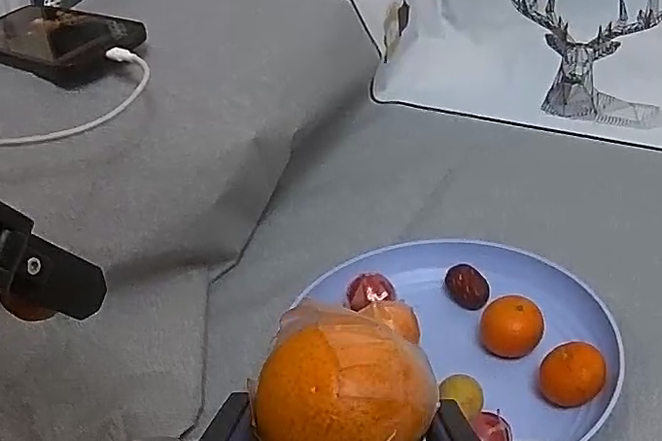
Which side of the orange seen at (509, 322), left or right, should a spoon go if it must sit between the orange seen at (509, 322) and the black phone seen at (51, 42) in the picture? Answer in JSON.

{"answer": "left"}

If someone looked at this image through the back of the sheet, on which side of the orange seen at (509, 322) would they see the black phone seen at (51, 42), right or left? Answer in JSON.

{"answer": "right"}

